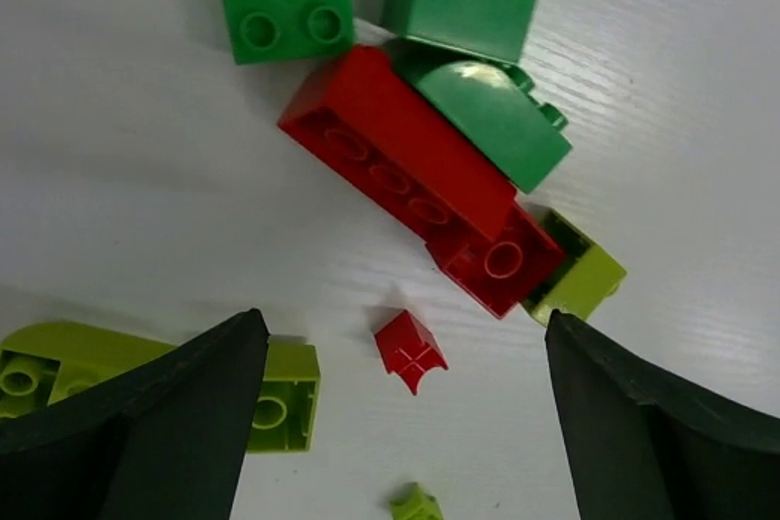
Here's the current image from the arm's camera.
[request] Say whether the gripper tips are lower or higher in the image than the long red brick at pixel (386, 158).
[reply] lower
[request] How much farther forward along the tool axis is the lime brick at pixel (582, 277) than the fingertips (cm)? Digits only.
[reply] 3.4
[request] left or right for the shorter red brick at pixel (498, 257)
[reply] right
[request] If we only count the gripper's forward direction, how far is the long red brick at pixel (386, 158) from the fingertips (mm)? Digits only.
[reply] 44
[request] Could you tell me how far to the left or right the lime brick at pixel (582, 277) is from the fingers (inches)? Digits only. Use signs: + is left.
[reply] -2.2
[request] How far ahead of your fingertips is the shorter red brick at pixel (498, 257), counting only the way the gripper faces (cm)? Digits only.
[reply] 4.1
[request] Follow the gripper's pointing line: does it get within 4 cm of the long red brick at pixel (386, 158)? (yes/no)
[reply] yes
